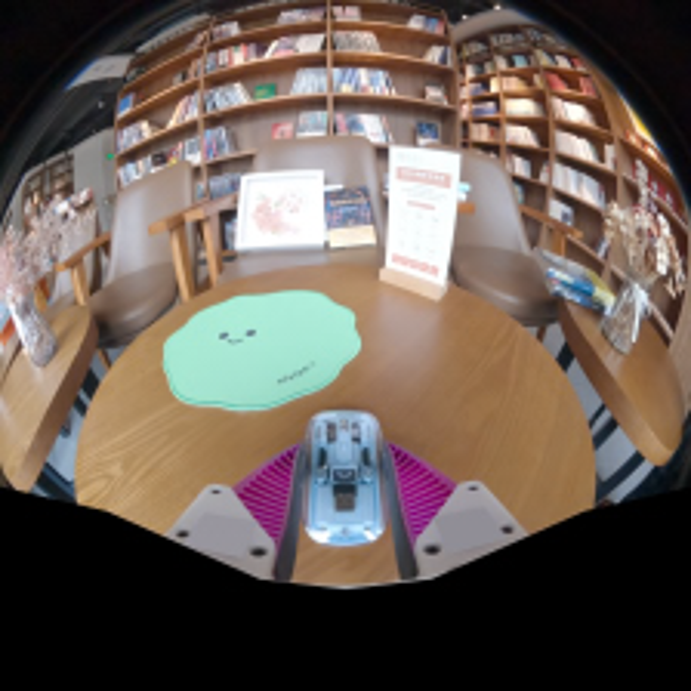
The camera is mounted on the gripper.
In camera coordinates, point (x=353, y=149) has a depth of 0.812 m.
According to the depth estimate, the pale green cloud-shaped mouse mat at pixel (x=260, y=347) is 0.301 m from the camera.
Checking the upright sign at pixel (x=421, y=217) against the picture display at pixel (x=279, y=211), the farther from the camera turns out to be the picture display.
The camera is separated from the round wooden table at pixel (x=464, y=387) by 0.257 m.
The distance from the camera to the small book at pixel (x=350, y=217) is 0.820 m.
